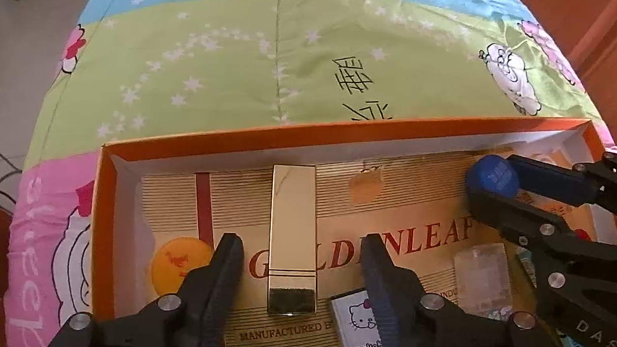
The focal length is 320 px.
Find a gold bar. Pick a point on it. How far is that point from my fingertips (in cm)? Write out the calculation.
Where the fingertips would meet: at (303, 242), depth ≈ 13.1 cm
Gold bar: at (293, 277), depth ≈ 11.1 cm
Ahead = object depth - fingertip depth = 11.1 - 13.1 = -2.0 cm
Right of the fingertips ≈ -0.4 cm
Down from the fingertips ≈ 0.9 cm
Distance = √(ahead² + right² + down²) = √((-2.0)² + (-0.4)² + 0.9²) = 2.2 cm
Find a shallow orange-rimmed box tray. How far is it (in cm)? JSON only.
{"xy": [160, 191], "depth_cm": 13.1}
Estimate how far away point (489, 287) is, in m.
0.110
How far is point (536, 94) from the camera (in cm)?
20.9
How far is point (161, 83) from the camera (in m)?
0.169
